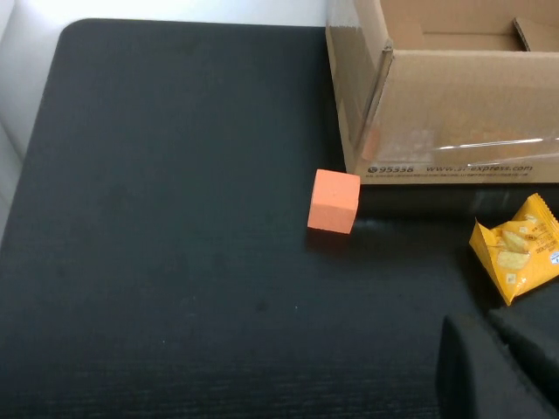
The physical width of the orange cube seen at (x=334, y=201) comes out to 3.7 cm.
